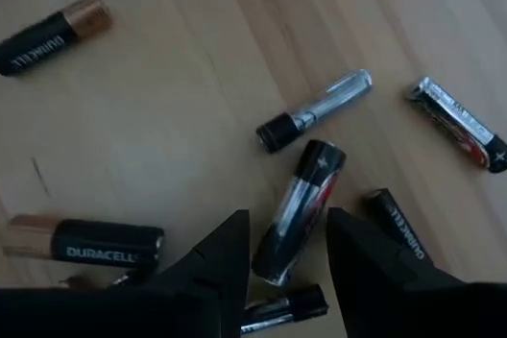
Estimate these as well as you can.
end-effector offset to the battery @ 489,150 ... 7.1 cm right, 2.4 cm up, 0.5 cm forward
